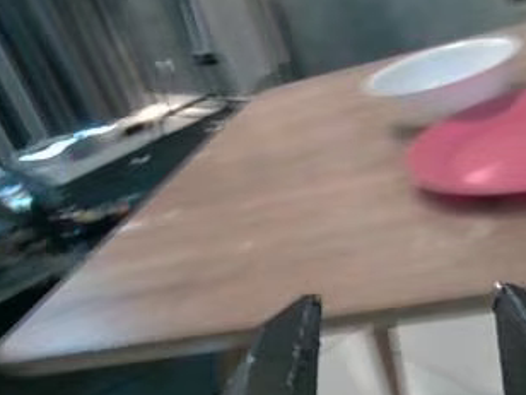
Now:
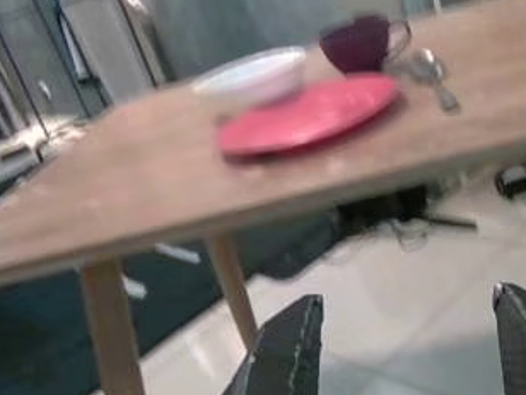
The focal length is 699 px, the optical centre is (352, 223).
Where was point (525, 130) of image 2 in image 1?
out of view
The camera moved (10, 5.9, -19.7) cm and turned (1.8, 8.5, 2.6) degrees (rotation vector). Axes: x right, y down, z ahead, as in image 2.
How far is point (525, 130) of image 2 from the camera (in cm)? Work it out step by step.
Match in image 1: out of view, so can't triangulate
Depth ≈ 60.0 cm
